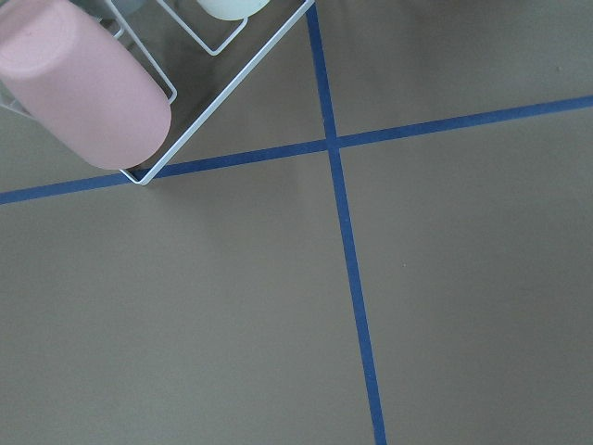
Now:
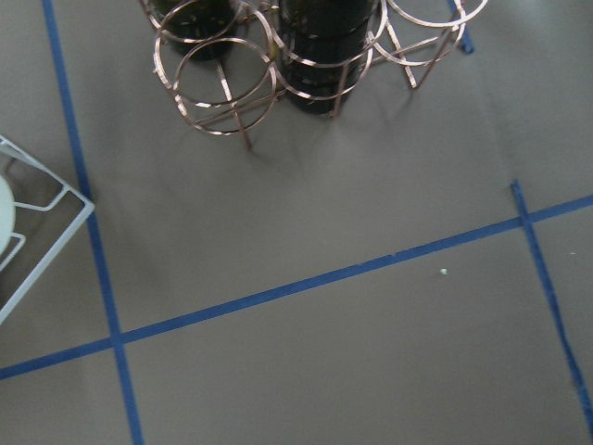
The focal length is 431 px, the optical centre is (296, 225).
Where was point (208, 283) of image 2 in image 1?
[433, 95]
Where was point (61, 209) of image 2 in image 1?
out of view
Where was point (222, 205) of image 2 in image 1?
[455, 13]
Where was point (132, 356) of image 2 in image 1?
[346, 162]
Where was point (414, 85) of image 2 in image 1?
out of view
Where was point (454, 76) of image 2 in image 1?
out of view
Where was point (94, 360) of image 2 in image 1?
[308, 160]
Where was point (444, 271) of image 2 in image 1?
out of view
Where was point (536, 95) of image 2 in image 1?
out of view
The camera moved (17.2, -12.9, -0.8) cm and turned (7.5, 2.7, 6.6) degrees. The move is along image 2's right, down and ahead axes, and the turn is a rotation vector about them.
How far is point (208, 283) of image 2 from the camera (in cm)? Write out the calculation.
In image 1: (433, 95)
Lens distortion: small
With the camera's turn undone = (433, 95) rotated by (-7.5, -2.7, -6.6) degrees = (395, 143)
Parallax in x = 395 - 208 = 187 px
Pixels from centre = 395 - 296 = 99 px
Depth = (focal length * move right - pixels from centre * move ahead) / parallax = (431 * 17.2 - 99 * (-0.8)) / 187 = (7413.2 - (-79.2)) / 187 = 7492.4 / 187 = 40.1 cm
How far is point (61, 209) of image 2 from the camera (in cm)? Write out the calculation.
In image 1: out of view, so can't triangulate
Depth by eye: about 40.6 cm
